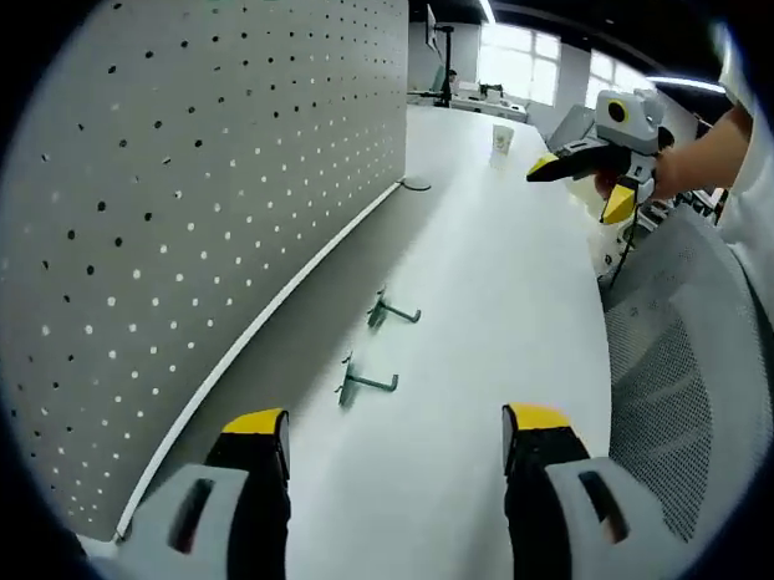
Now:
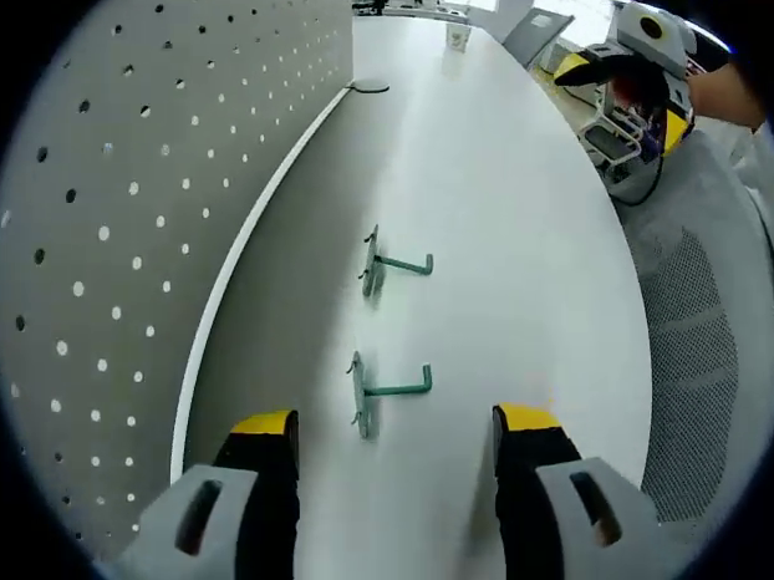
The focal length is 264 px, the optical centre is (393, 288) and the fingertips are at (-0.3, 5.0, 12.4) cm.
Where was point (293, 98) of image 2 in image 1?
[339, 178]
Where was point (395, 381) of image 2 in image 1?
[372, 378]
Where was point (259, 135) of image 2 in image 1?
[303, 214]
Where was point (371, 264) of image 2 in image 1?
[377, 307]
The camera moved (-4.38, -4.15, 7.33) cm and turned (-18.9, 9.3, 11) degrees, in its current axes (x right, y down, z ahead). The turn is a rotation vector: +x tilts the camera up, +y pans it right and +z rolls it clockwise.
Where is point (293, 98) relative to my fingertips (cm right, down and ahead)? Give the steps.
Match in image 1: (339, 178)
Lens distortion: too large to triangulate
Depth ≈ 17.7 cm
Right of the camera ≈ -9.0 cm
Down from the camera ≈ -16.9 cm
From the fingertips = (right, down, depth) - fingertips = (-9.0, -16.9, 17.7) - (-0.3, 5.0, 12.4) = (-8.7, -21.9, 5.3) cm
If I closed now, would that point be between the fingertips? no
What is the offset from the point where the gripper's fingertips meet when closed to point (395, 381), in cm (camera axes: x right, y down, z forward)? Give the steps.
Match in image 1: (372, 378)
Lens distortion: small
Without the rotation = (372, 378) rotated by (18.9, -9.3, -11) degrees = (339, 295)
Disparity in y = 295 - 381 = -86 px
Pixels from centre = 295 - 288 = 7 px
Depth = (focal length · move down - pixels from centre · move ahead) / disparity = (264 · (-4.15) - 7 · 7.33) / (-86) = (-1095.6 - 51.31) / (-86) = -1146.91 / (-86) = 13.3 cm
Right of the camera ≈ 0.1 cm
Down from the camera ≈ 4.9 cm
From the fingertips = (right, down, depth) - fingertips = (0.1, 4.9, 13.3) - (-0.3, 5.0, 12.4) = (0.4, -0.1, 0.9) cm
If I closed now, would that point be between the fingertips? maybe
